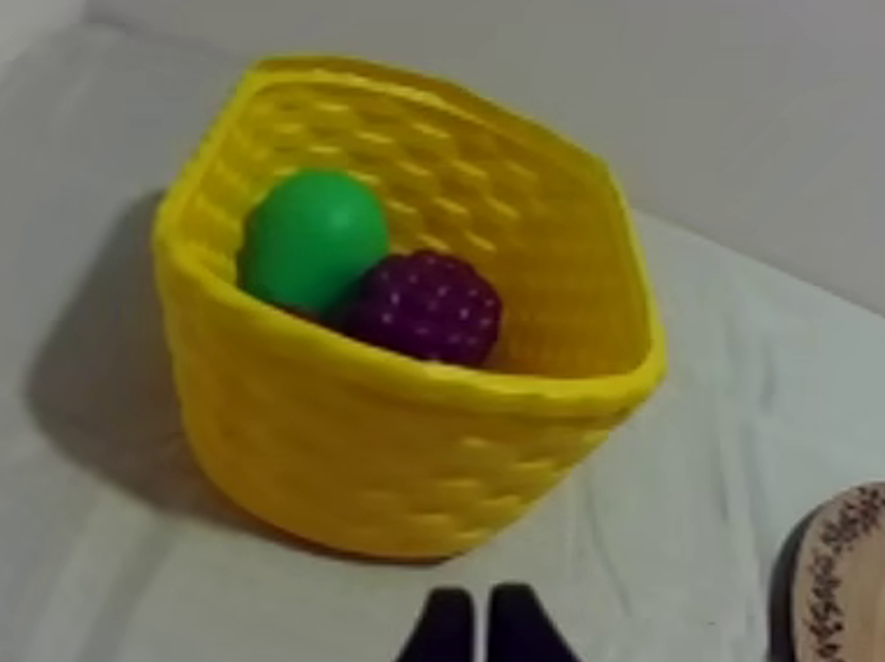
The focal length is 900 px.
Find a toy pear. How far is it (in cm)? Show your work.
Position in the image: (314, 240)
Opposite edges: (261, 200), (356, 283)
Size in pixels = sqrt((356 - 261)**2 + (283 - 200)**2) = 126 px
Actual size ~ 5.8 cm
Depth = focal length * actual size / size in pixels = 900 * 5.8 / 126 = 41.4 cm
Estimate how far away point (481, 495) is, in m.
0.300
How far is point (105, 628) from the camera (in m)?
0.283
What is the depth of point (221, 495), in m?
0.343
